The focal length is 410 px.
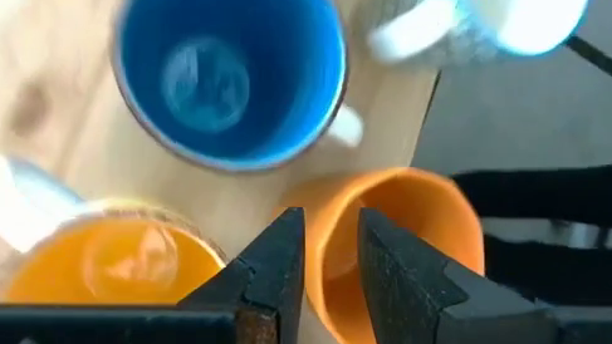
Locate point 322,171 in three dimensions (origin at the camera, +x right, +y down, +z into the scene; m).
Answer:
(0.011, -0.001, 0.270)

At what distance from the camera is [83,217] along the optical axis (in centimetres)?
13.2

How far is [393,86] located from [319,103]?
137 millimetres

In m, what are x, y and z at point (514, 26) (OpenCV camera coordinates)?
(0.094, -0.066, 0.182)

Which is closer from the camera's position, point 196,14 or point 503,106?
point 196,14

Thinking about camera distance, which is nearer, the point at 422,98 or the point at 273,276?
the point at 273,276

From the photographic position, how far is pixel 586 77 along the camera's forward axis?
55.15 inches

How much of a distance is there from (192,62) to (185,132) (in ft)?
0.138

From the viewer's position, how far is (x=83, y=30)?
25.4cm

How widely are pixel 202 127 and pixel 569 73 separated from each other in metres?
1.519

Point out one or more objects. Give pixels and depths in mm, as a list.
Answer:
- orange mug (429,221): 218 mm

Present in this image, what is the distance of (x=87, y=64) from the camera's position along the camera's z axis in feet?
0.841

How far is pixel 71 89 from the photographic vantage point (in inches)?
10.01

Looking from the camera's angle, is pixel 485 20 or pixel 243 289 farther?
pixel 485 20

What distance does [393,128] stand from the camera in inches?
11.20

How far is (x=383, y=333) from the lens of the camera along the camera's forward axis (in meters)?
0.084

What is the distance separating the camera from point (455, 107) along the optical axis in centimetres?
123.1

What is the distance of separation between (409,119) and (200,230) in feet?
0.525
